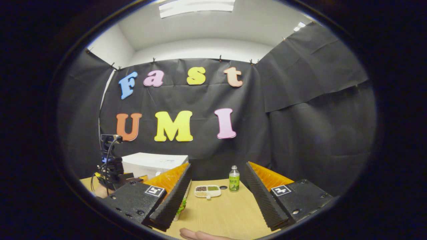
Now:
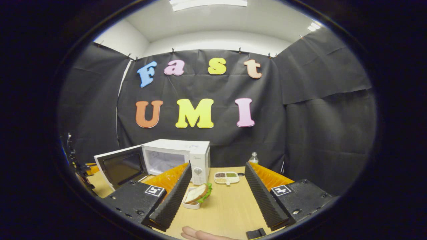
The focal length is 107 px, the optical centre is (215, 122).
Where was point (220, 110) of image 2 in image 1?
[199, 122]
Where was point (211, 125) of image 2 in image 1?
[190, 138]
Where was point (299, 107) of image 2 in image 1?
[282, 114]
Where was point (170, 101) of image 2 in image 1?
[149, 113]
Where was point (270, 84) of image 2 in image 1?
[252, 92]
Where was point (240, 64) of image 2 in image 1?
[220, 73]
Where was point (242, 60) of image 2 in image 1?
[222, 68]
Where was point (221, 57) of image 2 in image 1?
[200, 66]
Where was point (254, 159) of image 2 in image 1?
[235, 172]
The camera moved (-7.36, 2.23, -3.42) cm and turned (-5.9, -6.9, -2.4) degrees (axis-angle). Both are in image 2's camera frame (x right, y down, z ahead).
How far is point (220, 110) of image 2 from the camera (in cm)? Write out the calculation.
Same point in image 1: (199, 122)
Lens distortion: small
Without the rotation = (199, 122) rotated by (5.9, 6.9, 2.4) degrees = (212, 111)
Shift in x = 212 − 220 = -8 px, too small to triangulate
Depth by eye ≈ 96.6 cm
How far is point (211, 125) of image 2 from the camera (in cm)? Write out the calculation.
Same point in image 1: (190, 138)
Lens distortion: small
Without the rotation = (190, 138) rotated by (5.9, 6.9, 2.4) degrees = (203, 126)
Shift in x = 203 − 211 = -8 px, too small to triangulate
Depth by eye ≈ 95.4 cm
